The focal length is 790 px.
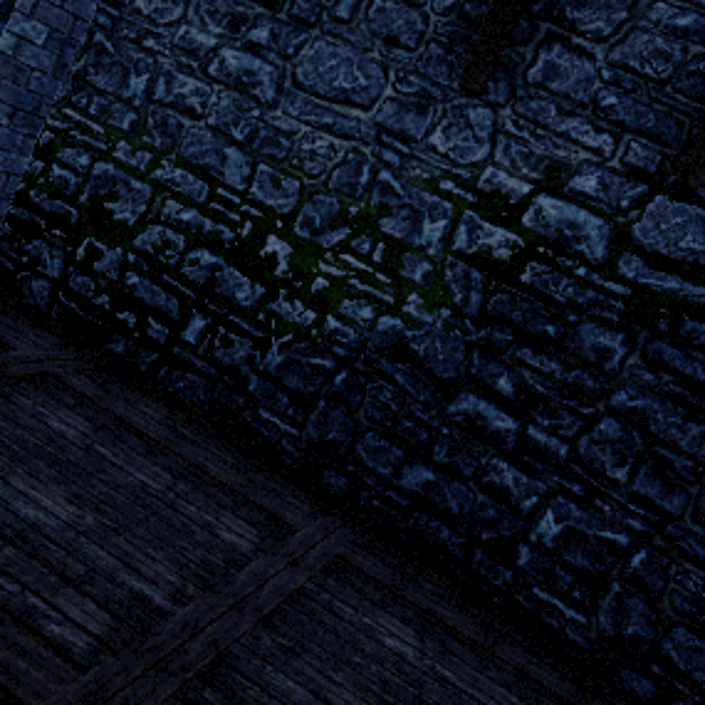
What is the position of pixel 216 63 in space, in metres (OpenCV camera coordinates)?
(-1.35, -2.93, 7.87)

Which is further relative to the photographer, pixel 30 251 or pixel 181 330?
pixel 30 251

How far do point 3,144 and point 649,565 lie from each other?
19.0 ft

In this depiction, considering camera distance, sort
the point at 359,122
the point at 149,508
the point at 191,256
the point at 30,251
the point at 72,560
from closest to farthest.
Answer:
the point at 72,560 < the point at 149,508 < the point at 359,122 < the point at 191,256 < the point at 30,251

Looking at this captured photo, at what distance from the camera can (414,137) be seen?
726 centimetres

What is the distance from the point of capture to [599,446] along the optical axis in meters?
6.61

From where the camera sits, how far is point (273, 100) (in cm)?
769

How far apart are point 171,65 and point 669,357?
5.60 meters

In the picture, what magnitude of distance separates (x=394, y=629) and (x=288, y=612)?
863 mm

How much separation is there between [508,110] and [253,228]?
2697mm

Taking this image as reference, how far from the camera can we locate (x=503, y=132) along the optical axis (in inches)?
276

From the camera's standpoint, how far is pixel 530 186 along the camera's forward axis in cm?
694

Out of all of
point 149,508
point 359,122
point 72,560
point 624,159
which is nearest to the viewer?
point 72,560

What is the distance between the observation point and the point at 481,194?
7085mm

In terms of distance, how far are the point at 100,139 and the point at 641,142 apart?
5.43m

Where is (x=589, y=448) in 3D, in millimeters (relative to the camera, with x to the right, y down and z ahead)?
(2015, 793, 6650)

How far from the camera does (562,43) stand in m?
6.80

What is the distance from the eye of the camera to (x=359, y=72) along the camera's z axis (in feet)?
24.3

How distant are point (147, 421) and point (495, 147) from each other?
3.94 meters

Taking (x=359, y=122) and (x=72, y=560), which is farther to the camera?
(x=359, y=122)

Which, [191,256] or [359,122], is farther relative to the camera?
[191,256]

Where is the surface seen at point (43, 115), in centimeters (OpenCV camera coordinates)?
(-224, -175, 579)

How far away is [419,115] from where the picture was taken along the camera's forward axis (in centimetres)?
724
